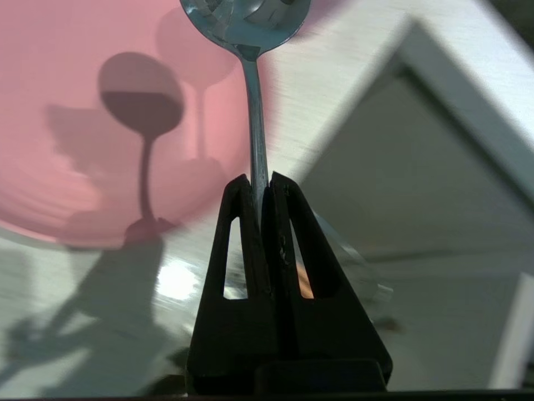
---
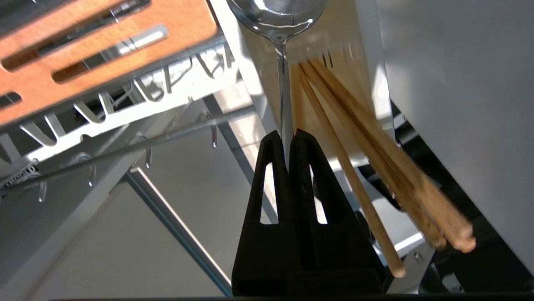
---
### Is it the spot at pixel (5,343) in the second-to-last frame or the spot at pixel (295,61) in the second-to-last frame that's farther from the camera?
the spot at pixel (295,61) in the second-to-last frame

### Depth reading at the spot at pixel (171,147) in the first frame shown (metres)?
0.21 m

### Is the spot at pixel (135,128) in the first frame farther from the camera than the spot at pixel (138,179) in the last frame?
no

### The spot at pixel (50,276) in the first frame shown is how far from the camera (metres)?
0.18 m

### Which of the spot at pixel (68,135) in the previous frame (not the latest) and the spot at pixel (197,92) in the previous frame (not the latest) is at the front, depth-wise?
the spot at pixel (68,135) in the previous frame (not the latest)

